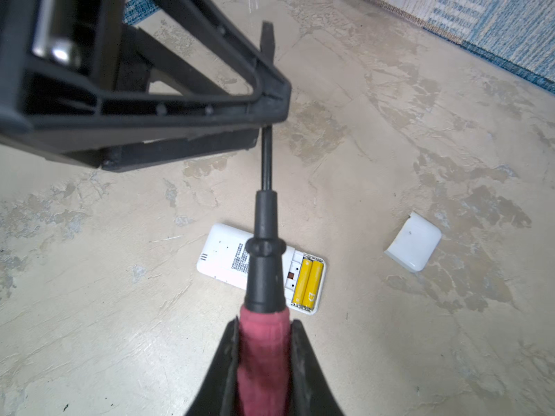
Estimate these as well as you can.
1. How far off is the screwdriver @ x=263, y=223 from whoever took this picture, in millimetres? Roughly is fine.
92 millimeters
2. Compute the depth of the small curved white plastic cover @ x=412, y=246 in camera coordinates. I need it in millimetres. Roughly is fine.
251 millimeters
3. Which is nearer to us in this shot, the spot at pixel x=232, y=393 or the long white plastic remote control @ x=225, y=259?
the spot at pixel x=232, y=393
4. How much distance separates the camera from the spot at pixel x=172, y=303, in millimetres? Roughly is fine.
242 millimeters
